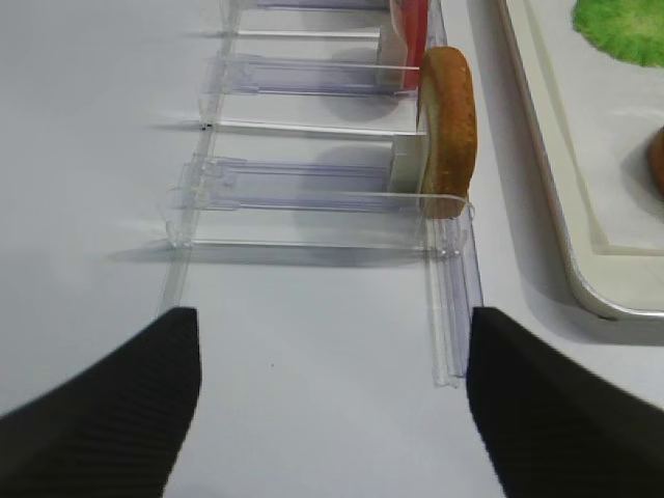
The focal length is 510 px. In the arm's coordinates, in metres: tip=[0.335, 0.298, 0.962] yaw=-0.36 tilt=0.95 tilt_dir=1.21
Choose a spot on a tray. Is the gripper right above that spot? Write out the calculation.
Tray: pixel (618, 285)
Spot straight below the gripper: (333, 452)
Error right in the picture ≈ 0.164 m
Error up in the picture ≈ 0.085 m
Picture right, in the arm's axes = (cos(yaw), sin(yaw)) = (cos(-0.36), sin(-0.36)) = (0.936, -0.352)
Picture up, in the arm's axes = (-sin(yaw), cos(yaw)) = (0.352, 0.936)
Move = error right * picture right + error up * picture up = 0.164 * (0.936, -0.352) + 0.085 * (0.352, 0.936) = (0.183, 0.022) m
Goal = tip + move = (0.335, 0.298) + (0.183, 0.022) = (0.518, 0.320) m
Length of the move = sqrt(0.183^2 + 0.022^2) = 0.184 m
Lined up (within 0.02 m)? 0.184 >= 0.02, so no
